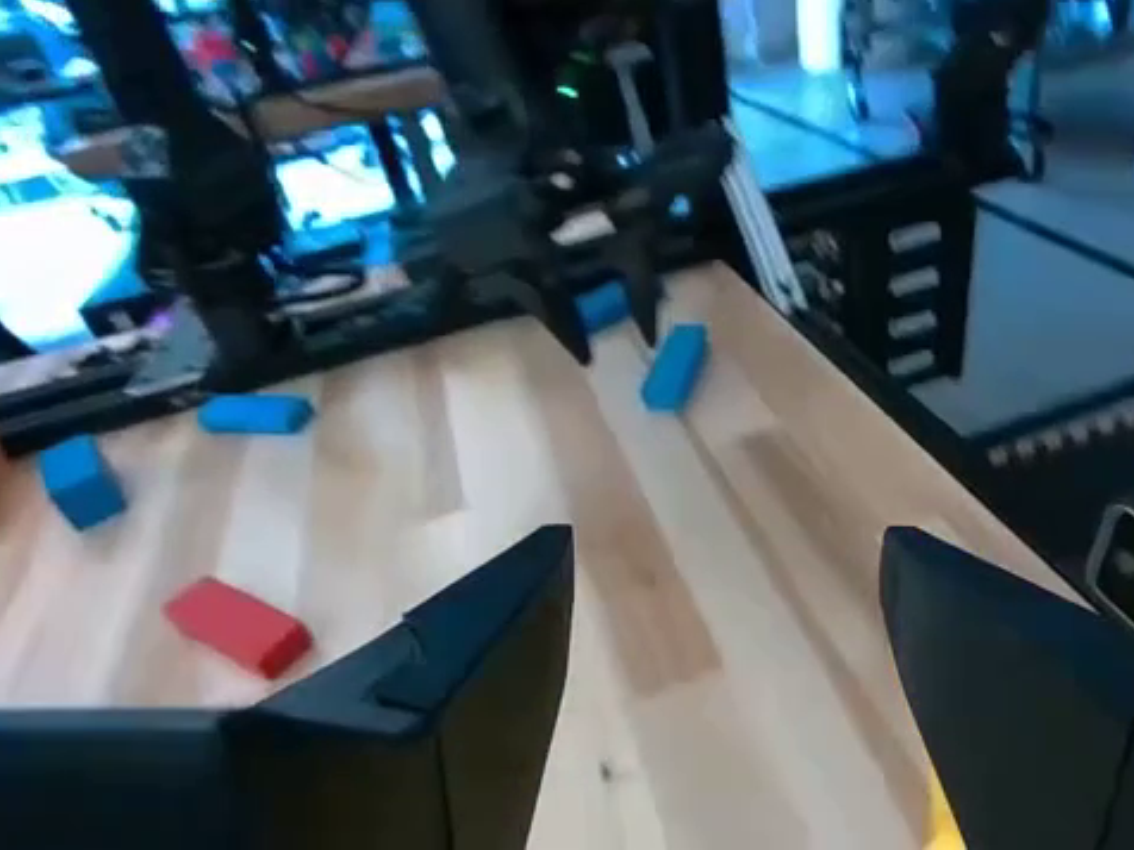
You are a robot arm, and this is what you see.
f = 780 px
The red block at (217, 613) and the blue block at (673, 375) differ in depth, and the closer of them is the red block.
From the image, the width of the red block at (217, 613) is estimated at 2.6 cm.
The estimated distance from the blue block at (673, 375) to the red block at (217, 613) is 26.8 cm.
